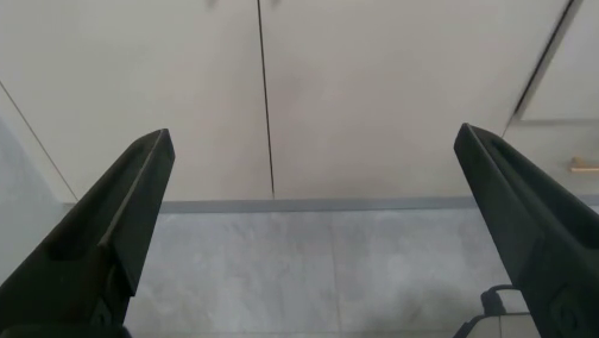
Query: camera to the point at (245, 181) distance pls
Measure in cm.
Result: 73.1cm
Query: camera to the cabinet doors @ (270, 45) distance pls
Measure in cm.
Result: 52.7cm
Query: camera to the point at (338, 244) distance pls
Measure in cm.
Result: 82.6cm
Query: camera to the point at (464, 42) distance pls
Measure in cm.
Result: 53.8cm
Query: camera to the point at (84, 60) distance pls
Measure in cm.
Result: 52.7cm
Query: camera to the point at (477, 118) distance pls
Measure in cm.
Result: 64.2cm
